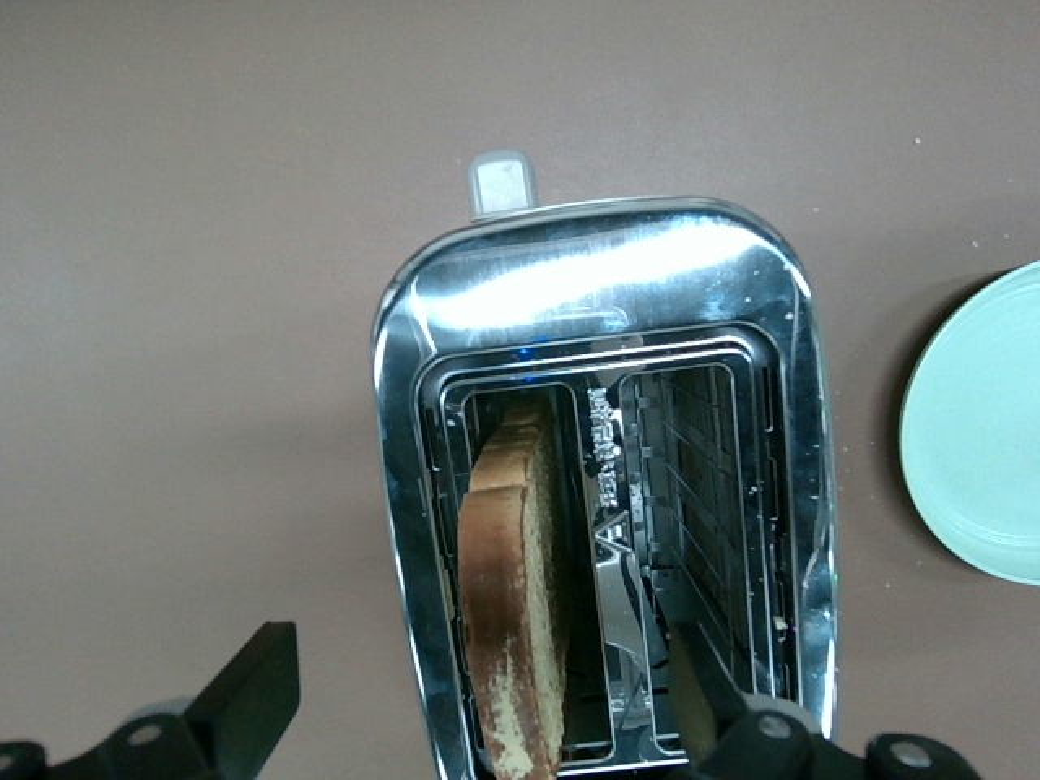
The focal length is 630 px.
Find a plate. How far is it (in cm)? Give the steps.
Pixel: (969, 426)
Opposite edges: (970, 301), (970, 563)
Span in the image = 563 - 301 = 262 px
Real span ~ 16.0 cm
Distance from the camera = focal length * real span / span in the image = 630 * 16.0 / 262 = 38.5 cm
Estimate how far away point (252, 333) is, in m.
0.390
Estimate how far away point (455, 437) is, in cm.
21.1
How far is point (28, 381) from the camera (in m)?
0.397
